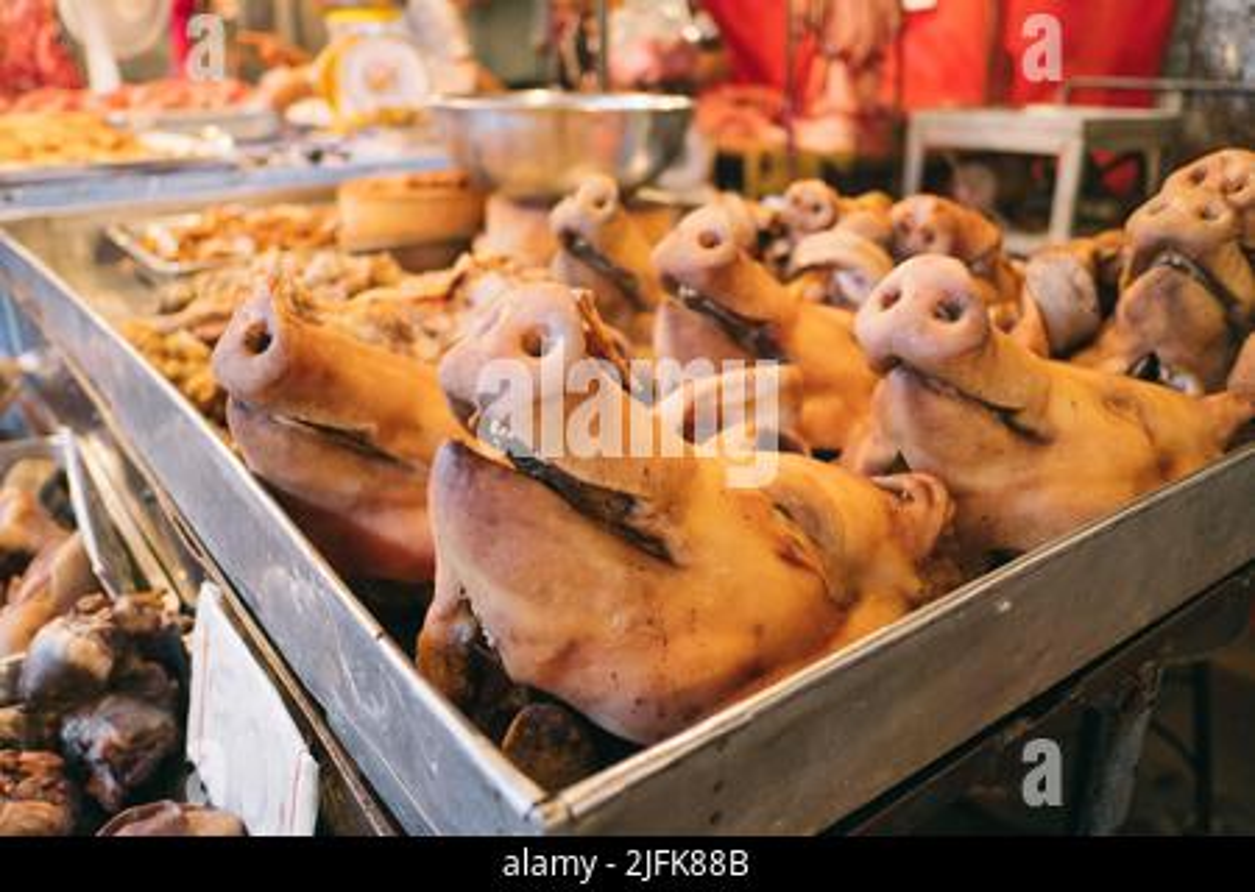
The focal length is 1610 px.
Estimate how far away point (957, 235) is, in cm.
150.5
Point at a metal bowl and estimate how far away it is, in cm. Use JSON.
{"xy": [561, 137], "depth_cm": 192.6}
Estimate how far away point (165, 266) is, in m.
1.962
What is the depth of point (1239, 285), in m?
1.338
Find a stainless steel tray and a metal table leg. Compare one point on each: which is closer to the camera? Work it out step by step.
Stainless steel tray: at (160, 263), depth ≈ 197.8 cm
Metal table leg: at (1114, 754), depth ≈ 137.5 cm
Depths: 137.5 < 197.8
Closer: metal table leg
